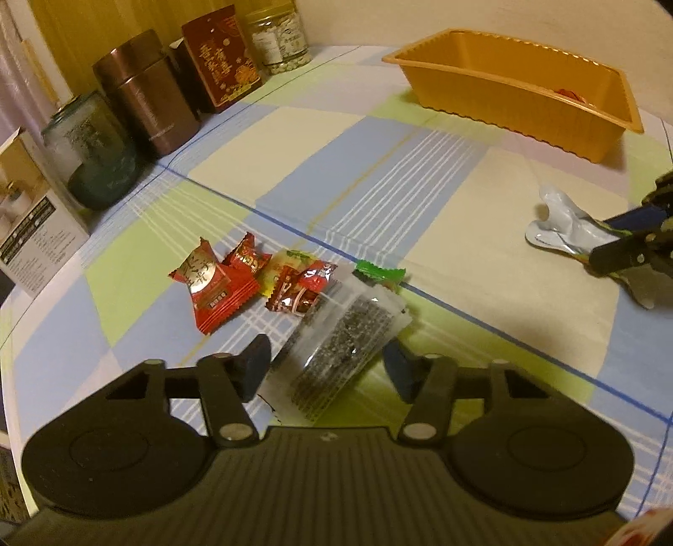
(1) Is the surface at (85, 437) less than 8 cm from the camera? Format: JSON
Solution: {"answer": true}
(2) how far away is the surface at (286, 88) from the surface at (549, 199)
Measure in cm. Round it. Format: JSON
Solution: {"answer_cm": 43}
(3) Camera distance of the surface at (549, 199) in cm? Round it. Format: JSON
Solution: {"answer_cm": 17}
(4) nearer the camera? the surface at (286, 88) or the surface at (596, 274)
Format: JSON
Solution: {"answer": "surface at (596, 274)"}
